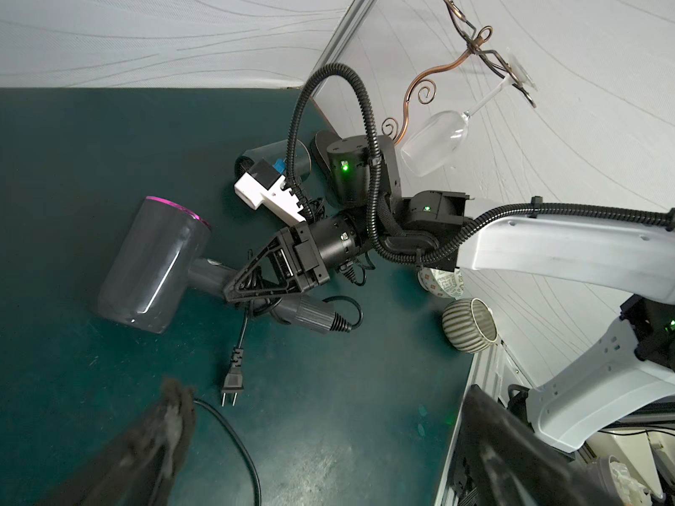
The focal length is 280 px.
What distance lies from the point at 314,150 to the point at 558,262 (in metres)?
0.467

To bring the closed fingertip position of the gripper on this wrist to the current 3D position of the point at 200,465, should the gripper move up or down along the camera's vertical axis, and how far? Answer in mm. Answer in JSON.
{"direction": "down", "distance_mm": 145}

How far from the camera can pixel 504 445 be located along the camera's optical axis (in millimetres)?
74

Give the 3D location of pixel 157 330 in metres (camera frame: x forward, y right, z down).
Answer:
(0.264, -0.171, 0.068)

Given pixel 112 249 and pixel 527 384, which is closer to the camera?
pixel 112 249

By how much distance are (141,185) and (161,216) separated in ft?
0.464

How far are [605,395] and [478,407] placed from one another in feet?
1.339

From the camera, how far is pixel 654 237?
246 mm

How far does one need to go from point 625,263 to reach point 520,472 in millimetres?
287

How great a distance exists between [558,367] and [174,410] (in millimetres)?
880

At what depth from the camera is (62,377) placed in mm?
241

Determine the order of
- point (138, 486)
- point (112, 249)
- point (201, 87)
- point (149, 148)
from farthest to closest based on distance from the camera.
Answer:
point (201, 87) → point (149, 148) → point (112, 249) → point (138, 486)

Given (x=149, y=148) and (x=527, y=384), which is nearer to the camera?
(x=149, y=148)

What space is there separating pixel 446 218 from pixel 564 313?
564 mm

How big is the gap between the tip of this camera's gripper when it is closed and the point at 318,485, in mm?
314

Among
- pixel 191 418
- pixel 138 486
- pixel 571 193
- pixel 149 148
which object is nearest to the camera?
pixel 138 486

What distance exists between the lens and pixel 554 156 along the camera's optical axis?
21.81 inches

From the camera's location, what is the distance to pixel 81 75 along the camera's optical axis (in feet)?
1.159

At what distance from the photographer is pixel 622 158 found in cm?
50.8

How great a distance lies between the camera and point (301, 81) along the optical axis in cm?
70.8

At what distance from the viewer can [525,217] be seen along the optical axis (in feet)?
0.893

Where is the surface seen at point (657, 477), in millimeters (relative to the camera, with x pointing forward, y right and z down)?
(777, 811, 532)

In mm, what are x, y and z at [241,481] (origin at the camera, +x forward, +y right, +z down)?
(291, -99, 217)

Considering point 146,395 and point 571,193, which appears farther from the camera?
point 571,193

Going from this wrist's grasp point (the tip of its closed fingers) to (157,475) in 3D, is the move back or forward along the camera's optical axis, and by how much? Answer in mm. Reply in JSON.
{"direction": "back", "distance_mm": 25}

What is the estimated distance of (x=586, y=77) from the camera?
0.492 m

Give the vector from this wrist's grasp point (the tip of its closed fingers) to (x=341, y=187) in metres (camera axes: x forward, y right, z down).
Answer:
(0.202, 0.008, -0.113)
